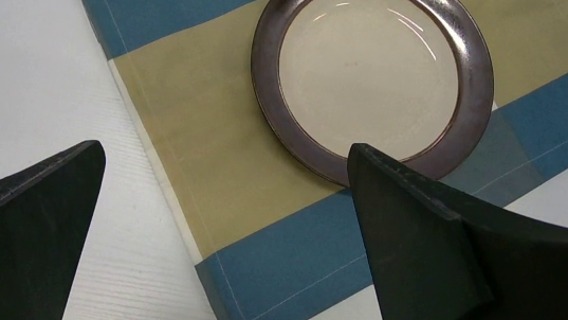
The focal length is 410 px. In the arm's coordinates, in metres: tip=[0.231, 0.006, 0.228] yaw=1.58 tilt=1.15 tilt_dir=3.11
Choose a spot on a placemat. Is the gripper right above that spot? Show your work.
Placemat: pixel (193, 118)
Where the gripper would land: (213, 188)
Error right in the picture ≈ -0.019 m
Error up in the picture ≈ 0.061 m
Picture right, in the arm's axes = (cos(yaw), sin(yaw)) = (cos(1.58), sin(1.58)) = (-0.009, 1.000)
Picture up, in the arm's axes = (-sin(yaw), cos(yaw)) = (-1.000, -0.009)
Move = error right * picture right + error up * picture up = -0.019 * (-0.009, 1.000) + 0.061 * (-1.000, -0.009) = (-0.061, -0.020) m
Goal = tip + move = (0.231, 0.006) + (-0.061, -0.020) = (0.170, -0.014) m
Length of the move = sqrt((-0.061)^2 + (-0.020)^2) = 0.064 m
Lined up (within 0.02 m)? 0.064 >= 0.02, so no
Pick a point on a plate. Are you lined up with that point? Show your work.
Plate: pixel (372, 70)
Where the gripper would land: (213, 188)
Error right in the picture ≈ 0.147 m
Error up in the picture ≈ 0.109 m
Picture right, in the arm's axes = (cos(yaw), sin(yaw)) = (cos(1.58), sin(1.58)) = (-0.009, 1.000)
Picture up, in the arm's axes = (-sin(yaw), cos(yaw)) = (-1.000, -0.009)
Move = error right * picture right + error up * picture up = 0.147 * (-0.009, 1.000) + 0.109 * (-1.000, -0.009) = (-0.110, 0.146) m
Goal = tip + move = (0.231, 0.006) + (-0.110, 0.146) = (0.121, 0.152) m
Length of the move = sqrt((-0.110)^2 + 0.146^2) = 0.183 m
Lined up (within 0.02 m)? 0.183 >= 0.02, so no
